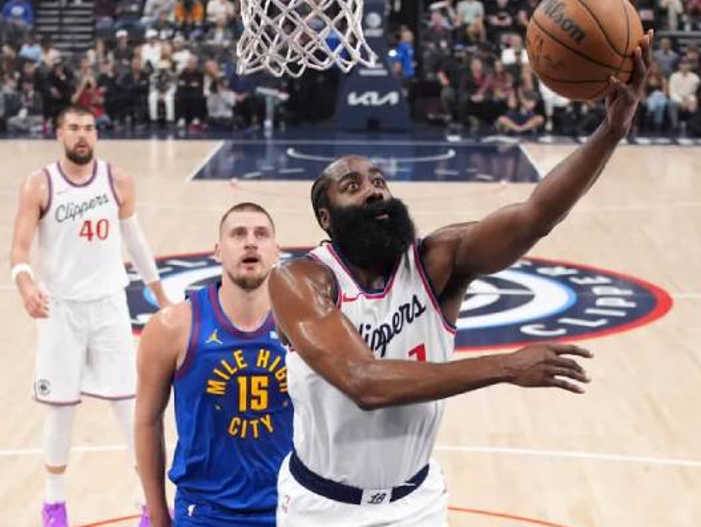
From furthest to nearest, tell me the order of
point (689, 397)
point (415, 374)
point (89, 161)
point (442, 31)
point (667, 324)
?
point (442, 31), point (667, 324), point (689, 397), point (89, 161), point (415, 374)

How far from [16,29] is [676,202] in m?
13.0

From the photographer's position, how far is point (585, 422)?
8.07 m

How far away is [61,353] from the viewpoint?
259 inches

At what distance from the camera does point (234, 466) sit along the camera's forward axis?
460 centimetres

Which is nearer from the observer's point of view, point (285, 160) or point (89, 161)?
point (89, 161)

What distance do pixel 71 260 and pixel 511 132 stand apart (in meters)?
16.5

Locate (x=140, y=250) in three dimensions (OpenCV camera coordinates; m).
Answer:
(-1.00, -0.06, 6.80)

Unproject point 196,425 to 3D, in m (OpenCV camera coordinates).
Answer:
(-0.50, 0.52, 4.64)

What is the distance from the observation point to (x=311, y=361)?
365 cm

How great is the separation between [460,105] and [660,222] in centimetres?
883

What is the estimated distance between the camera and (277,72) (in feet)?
20.0

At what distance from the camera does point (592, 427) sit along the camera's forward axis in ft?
26.2

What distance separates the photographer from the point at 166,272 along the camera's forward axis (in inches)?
467

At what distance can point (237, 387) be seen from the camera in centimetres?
460

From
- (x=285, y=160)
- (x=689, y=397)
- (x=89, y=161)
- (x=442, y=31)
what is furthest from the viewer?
(x=442, y=31)

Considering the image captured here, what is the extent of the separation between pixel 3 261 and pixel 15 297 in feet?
4.55

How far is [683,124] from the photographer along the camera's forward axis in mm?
23234

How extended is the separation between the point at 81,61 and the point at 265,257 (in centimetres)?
1905

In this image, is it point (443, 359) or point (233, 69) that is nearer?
point (443, 359)

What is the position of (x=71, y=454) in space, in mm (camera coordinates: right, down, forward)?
(-1471, 1005, 7512)

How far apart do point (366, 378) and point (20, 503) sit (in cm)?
375
